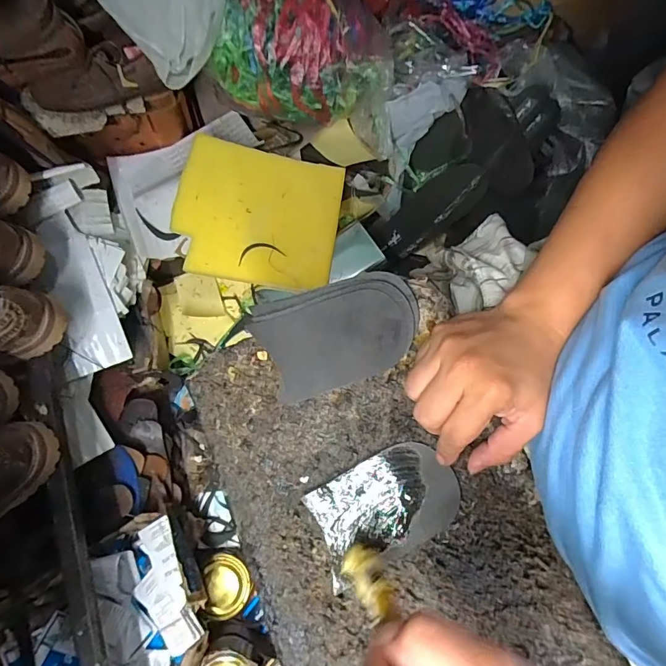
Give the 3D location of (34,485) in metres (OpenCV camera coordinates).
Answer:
(-0.376, 0.192, 0.540)

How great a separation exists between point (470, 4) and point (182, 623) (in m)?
1.121

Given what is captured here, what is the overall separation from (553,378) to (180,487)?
0.692m

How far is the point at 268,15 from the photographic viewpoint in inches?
24.48

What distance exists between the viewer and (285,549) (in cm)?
36.0

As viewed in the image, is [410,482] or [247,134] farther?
[247,134]

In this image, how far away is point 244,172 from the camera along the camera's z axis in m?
0.734

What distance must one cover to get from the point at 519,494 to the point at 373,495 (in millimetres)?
115

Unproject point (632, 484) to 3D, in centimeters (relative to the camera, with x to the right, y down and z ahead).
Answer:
(16.6, 8.4, 23.7)

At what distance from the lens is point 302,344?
0.372 m

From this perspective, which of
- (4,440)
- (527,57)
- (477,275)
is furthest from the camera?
(527,57)

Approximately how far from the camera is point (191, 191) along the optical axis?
2.373ft

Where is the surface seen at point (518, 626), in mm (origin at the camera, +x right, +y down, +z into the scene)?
(141, 222, 324)

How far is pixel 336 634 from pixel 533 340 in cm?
28.2

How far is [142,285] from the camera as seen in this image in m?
0.758

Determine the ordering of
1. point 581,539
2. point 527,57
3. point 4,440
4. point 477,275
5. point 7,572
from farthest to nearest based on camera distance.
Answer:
1. point 527,57
2. point 7,572
3. point 4,440
4. point 477,275
5. point 581,539

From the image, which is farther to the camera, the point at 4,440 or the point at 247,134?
the point at 247,134

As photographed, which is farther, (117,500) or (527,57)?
(527,57)

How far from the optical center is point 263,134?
834 millimetres

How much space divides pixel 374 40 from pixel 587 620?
77.9cm

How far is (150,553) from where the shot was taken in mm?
679

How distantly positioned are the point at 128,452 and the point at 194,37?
633 mm

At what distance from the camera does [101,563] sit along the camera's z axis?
628 millimetres
